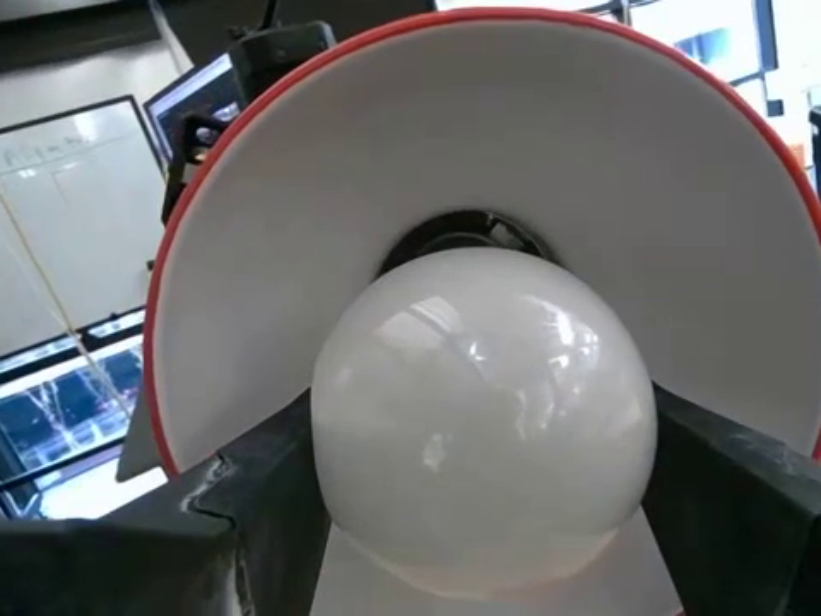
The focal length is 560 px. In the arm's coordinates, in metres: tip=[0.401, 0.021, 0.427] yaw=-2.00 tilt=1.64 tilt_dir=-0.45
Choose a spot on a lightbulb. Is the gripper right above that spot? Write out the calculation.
Lightbulb: at (481, 409)
Spot straight below the gripper: (488, 404)
Error right in the picture ≈ 0.001 m
Error up in the picture ≈ -0.031 m
Picture right, in the arm's axes = (cos(yaw), sin(yaw)) = (cos(-2.00), sin(-2.00)) = (-0.416, -0.909)
Picture up, in the arm's axes = (-sin(yaw), cos(yaw)) = (0.909, -0.416)
Move = error right * picture right + error up * picture up = 0.001 * (-0.416, -0.909) + (-0.031) * (0.909, -0.416) = (-0.029, 0.012) m
Goal = tip + move = (0.401, 0.021) + (-0.029, 0.012) = (0.372, 0.033) m
Length of the move = sqrt((-0.029)^2 + 0.012^2) = 0.031 m
Lined up (within 0.02 m)? 0.031 >= 0.02, so no
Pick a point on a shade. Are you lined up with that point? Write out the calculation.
Shade: at (389, 154)
Spot straight below the gripper: (488, 404)
Error right in the picture ≈ -0.004 m
Error up in the picture ≈ 0.009 m
Picture right, in the arm's axes = (cos(yaw), sin(yaw)) = (cos(-2.00), sin(-2.00)) = (-0.416, -0.909)
Picture up, in the arm's axes = (-sin(yaw), cos(yaw)) = (0.909, -0.416)
Move = error right * picture right + error up * picture up = -0.004 * (-0.416, -0.909) + 0.009 * (0.909, -0.416) = (0.010, 0.000) m
Goal = tip + move = (0.401, 0.021) + (0.010, 0.000) = (0.411, 0.021) m
Length of the move = sqrt(0.010^2 + 0.000^2) = 0.010 m
Lined up (within 0.02 m)? 0.010 < 0.02, so yes
